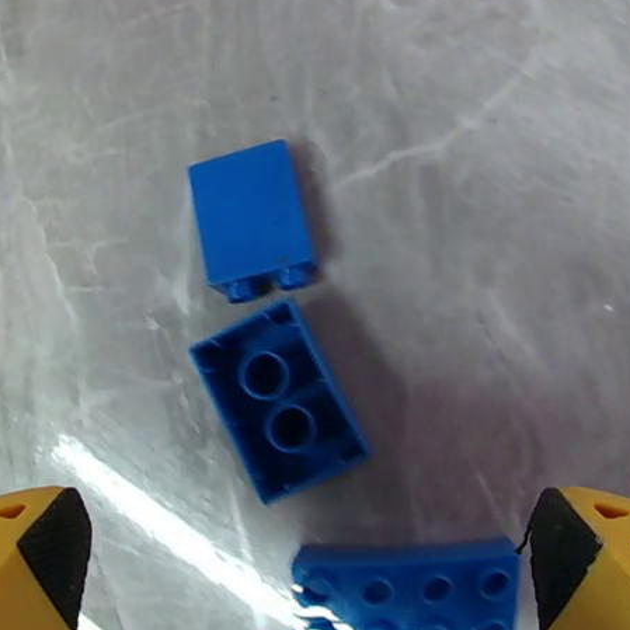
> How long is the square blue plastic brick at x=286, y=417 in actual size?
Roughly 48 millimetres.
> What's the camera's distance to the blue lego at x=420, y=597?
It's about 131 millimetres away.
